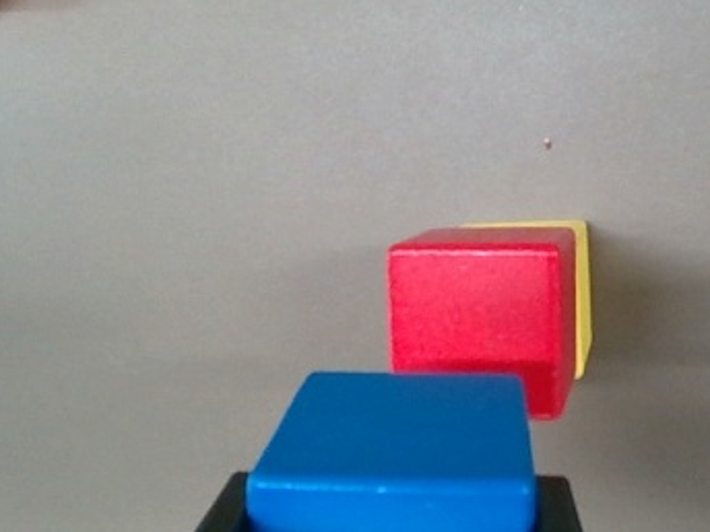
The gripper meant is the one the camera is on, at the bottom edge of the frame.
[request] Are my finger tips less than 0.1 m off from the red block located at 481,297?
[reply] yes
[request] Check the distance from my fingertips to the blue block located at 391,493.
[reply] ~29 mm
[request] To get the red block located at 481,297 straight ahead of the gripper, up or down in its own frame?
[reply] up
